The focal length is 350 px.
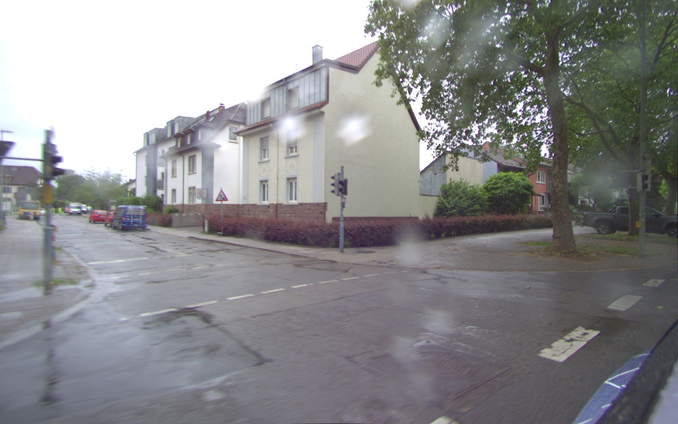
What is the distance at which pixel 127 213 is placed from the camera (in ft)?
90.0

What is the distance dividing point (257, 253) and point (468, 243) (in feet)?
29.8

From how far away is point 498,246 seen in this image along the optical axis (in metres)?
14.3

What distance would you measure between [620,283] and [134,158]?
59.0m

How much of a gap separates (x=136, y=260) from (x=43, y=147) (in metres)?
4.47

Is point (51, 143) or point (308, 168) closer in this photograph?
point (51, 143)

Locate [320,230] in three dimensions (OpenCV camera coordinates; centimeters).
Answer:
(-63, 94, 1524)

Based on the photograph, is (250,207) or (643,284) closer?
(643,284)

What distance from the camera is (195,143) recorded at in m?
34.0

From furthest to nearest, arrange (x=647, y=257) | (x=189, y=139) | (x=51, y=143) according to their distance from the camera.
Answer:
(x=189, y=139) > (x=647, y=257) > (x=51, y=143)

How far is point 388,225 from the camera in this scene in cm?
1517

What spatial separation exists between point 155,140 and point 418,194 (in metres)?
39.4

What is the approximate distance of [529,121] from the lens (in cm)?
1865

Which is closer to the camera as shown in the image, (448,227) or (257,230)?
(448,227)

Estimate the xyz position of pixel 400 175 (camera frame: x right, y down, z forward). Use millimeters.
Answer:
(4803, -2282, 25436)

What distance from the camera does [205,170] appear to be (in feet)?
106

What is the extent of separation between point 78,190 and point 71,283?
85750 mm

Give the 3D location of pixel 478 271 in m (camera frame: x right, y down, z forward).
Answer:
(3.78, 1.60, 9.18)

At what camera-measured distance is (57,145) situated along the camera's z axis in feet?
26.8

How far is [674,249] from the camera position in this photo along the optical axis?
1349cm

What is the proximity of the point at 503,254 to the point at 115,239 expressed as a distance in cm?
1957

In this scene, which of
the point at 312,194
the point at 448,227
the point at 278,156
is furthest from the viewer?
the point at 278,156

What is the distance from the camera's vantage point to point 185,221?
102 ft
